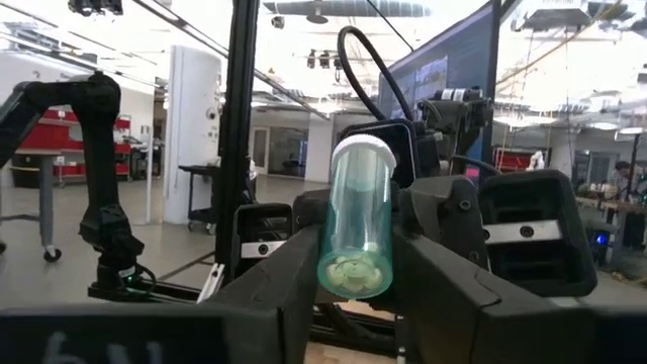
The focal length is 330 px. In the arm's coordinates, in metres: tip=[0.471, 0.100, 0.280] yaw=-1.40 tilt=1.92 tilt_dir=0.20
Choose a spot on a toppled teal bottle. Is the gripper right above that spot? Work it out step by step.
Toppled teal bottle: pixel (356, 259)
Where the gripper would land: (359, 238)
Error right in the image: about -0.002 m
Error up in the image: about -0.020 m
Image right, in the arm's axes = (cos(yaw), sin(yaw)) = (cos(-1.40), sin(-1.40)) = (0.170, -0.985)
Image up, in the arm's axes = (-sin(yaw), cos(yaw)) = (0.985, 0.170)
Move = error right * image right + error up * image up = -0.002 * (0.170, -0.985) + (-0.020) * (0.985, 0.170) = (-0.020, -0.001) m
New position = tip + move = (0.471, 0.100) + (-0.020, -0.001) = (0.451, 0.099) m
Length of the move = sqrt((-0.020)^2 + (-0.001)^2) = 0.02002 m
Lined up (within 0.02 m)? 0.02002 >= 0.02, so no
